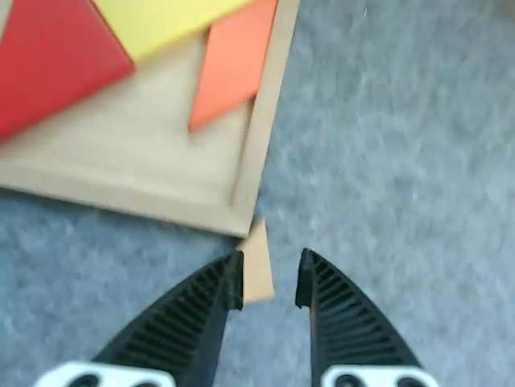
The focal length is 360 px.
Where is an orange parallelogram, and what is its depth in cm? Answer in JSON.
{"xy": [234, 65], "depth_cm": 16.1}
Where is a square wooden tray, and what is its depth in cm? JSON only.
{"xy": [138, 197], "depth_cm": 15.3}
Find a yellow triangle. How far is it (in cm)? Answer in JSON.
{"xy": [162, 19], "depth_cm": 15.5}
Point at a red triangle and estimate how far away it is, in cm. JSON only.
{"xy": [48, 56], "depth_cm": 14.5}
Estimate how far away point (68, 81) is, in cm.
14.6
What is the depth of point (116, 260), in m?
0.154
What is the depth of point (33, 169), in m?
0.147
